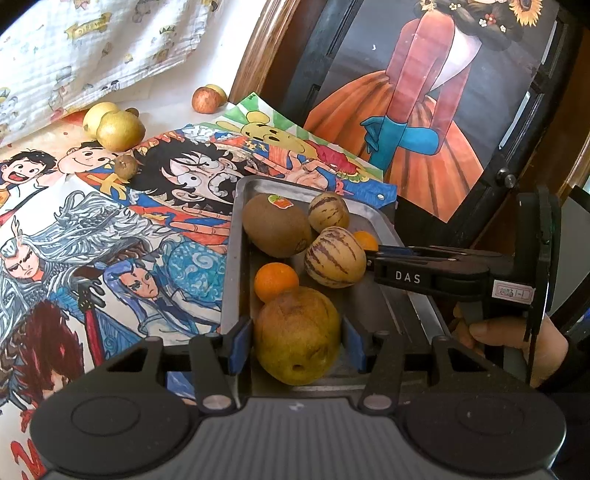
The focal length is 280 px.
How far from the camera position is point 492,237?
0.754 meters

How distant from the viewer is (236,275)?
0.636 feet

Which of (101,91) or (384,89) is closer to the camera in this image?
(101,91)

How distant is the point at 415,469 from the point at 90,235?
0.774ft

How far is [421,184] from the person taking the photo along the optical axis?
0.811m

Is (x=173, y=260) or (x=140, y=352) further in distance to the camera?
(x=173, y=260)

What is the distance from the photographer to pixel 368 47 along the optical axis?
60.6 centimetres

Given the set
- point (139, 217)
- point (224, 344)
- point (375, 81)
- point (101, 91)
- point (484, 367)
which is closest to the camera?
point (484, 367)

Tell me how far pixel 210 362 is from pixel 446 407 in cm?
7.0

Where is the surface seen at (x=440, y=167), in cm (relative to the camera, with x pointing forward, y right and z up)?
(76.3, 46.3, 28.4)

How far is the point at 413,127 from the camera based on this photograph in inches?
28.12

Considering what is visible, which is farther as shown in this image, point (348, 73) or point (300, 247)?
point (348, 73)

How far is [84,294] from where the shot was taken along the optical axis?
13.1 cm

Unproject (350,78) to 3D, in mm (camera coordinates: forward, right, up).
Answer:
(677, 159, 524)

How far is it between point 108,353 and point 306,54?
86.1cm

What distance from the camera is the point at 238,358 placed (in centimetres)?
10.4

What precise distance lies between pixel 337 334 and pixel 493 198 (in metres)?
0.950

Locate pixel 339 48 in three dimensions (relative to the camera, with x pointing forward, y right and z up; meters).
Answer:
(0.628, 0.123, 0.608)

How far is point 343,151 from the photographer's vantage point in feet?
1.986

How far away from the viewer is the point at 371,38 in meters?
0.589

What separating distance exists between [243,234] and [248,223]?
1.3cm

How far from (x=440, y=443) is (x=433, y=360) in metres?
0.042

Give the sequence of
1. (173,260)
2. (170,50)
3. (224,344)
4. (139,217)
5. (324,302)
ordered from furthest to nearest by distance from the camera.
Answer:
(170,50)
(139,217)
(173,260)
(324,302)
(224,344)
